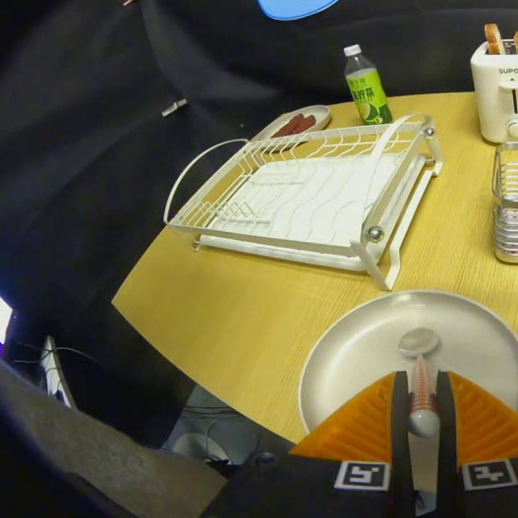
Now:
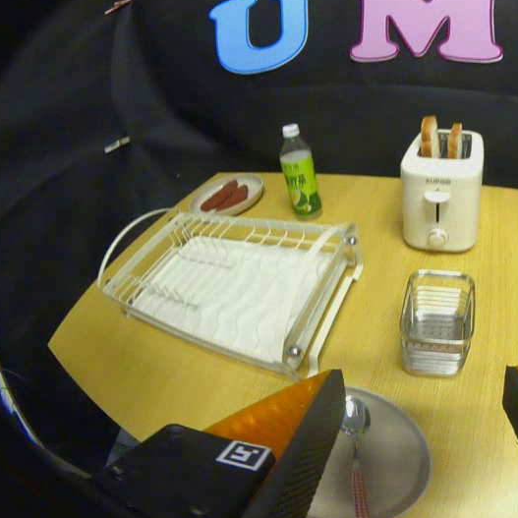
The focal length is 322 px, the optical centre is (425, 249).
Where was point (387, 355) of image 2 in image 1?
[476, 242]
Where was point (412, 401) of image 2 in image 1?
[506, 297]
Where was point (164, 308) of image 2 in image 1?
[235, 229]
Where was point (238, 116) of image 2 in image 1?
[293, 59]
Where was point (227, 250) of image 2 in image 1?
[298, 168]
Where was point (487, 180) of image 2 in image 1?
out of view
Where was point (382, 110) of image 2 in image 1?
[442, 32]
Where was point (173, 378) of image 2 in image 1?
[243, 298]
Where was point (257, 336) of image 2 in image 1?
[332, 229]
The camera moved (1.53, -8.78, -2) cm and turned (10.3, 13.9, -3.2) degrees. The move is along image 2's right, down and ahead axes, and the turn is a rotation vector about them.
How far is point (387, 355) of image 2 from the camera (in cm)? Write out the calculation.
Match in image 1: (476, 242)
Lens distortion: too large to triangulate
Estimated depth ≈ 35.4 cm
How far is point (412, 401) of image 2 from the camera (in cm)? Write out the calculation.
Match in image 1: (506, 297)
Lens distortion: too large to triangulate
Estimated depth ≈ 30.2 cm
